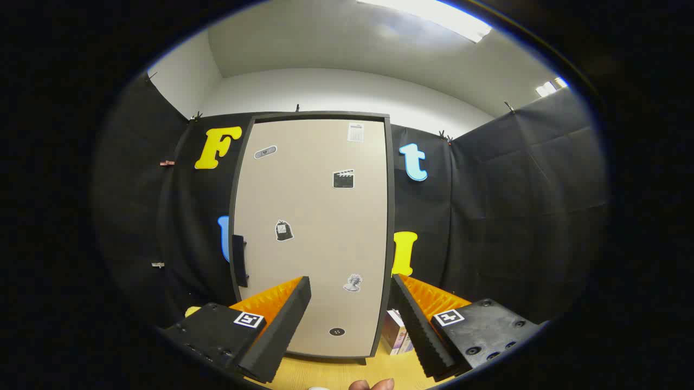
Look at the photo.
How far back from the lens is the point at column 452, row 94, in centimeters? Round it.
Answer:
Roughly 131 cm.
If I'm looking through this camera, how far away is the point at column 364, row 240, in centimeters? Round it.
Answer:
Around 36 cm.
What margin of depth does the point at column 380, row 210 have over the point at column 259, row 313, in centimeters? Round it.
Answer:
Just about 29 cm.
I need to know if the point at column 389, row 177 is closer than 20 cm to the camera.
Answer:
No
